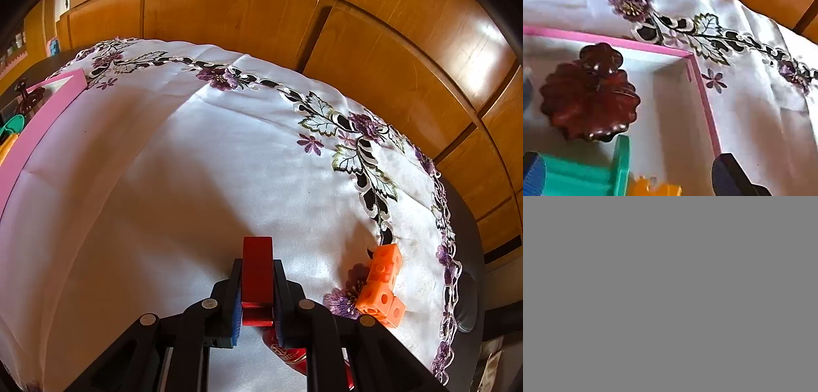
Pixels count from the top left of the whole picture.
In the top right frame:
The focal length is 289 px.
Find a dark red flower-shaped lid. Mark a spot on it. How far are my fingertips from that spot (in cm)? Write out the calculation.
Where the fingertips would meet: at (627, 154), depth ≈ 13.1 cm
Dark red flower-shaped lid: at (591, 99), depth ≈ 17.7 cm
Forward = object depth − fingertip depth = 17.7 − 13.1 = 4.6 cm
Right of the fingertips ≈ -2.2 cm
Down from the fingertips ≈ -2.3 cm
Straight-line distance = √(forward² + right² + down²) = √(4.6² + (-2.2)² + (-2.3)²) = 5.6 cm
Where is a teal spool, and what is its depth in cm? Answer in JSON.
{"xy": [592, 192], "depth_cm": 14.0}
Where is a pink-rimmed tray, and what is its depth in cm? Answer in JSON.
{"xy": [700, 96], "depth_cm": 21.6}
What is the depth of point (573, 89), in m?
0.18
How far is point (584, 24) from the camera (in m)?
0.27
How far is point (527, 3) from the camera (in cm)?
27.1
